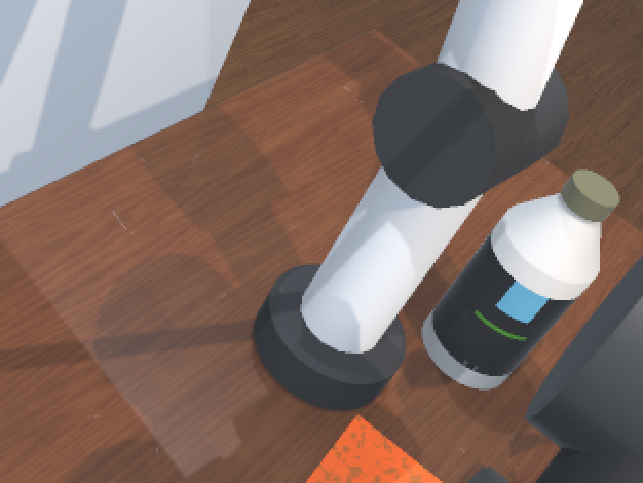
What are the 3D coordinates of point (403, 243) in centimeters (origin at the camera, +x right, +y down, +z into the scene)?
(4.3, 0.1, 54.4)

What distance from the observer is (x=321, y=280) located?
593 millimetres

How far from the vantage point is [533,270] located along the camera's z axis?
2.001 ft

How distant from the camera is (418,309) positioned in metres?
0.711

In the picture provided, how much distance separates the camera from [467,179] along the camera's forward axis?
48.7 centimetres

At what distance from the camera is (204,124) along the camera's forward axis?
2.473 feet

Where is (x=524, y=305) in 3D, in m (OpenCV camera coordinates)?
(0.121, 0.037, 0.626)

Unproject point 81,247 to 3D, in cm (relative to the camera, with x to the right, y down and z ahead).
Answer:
(-15.0, 0.4, 62.2)

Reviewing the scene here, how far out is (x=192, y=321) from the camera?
0.619 m

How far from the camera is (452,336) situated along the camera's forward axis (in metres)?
0.665

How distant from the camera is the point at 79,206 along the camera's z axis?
64.5 cm

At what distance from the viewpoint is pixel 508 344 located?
650mm
